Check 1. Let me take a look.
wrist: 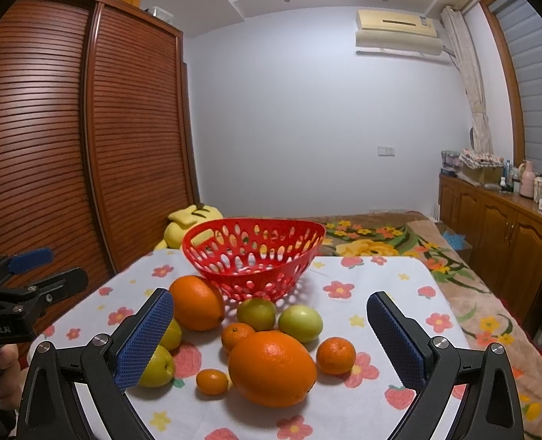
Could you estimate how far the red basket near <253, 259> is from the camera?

About 48.7 centimeters

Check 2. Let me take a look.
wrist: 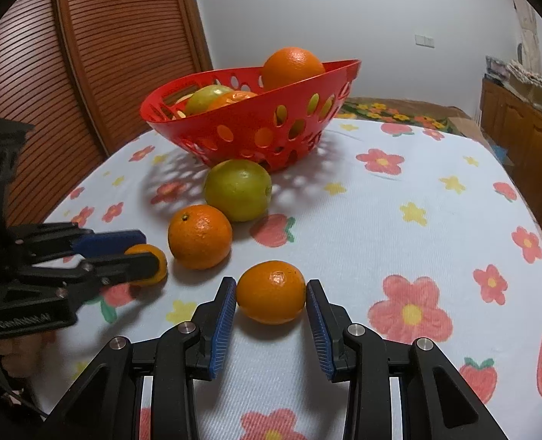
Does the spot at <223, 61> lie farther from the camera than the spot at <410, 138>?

Yes

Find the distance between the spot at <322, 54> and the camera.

About 156.5 centimeters

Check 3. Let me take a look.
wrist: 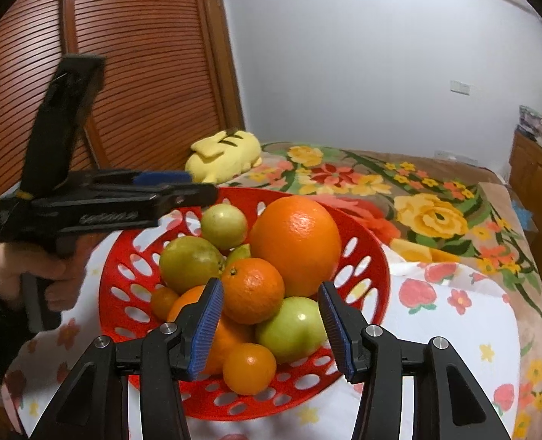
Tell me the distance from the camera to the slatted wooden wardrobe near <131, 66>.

About 61.6 centimeters

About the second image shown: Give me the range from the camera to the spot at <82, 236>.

About 13.0 centimeters

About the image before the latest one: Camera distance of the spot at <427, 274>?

About 12.7 centimeters

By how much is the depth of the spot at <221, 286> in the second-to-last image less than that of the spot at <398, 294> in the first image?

23.1 centimeters

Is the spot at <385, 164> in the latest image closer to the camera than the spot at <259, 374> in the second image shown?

No

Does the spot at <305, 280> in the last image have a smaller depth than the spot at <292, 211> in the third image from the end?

Yes

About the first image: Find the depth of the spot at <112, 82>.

About 72.4 centimeters

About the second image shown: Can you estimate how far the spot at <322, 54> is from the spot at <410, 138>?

About 184.2 centimeters

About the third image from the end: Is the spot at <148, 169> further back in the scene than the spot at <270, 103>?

No

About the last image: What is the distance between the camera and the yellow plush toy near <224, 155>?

About 95.3 centimeters

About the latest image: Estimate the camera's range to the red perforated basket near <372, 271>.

About 15.4 centimeters

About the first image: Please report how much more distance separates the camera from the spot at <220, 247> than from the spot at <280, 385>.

About 30.0 centimeters

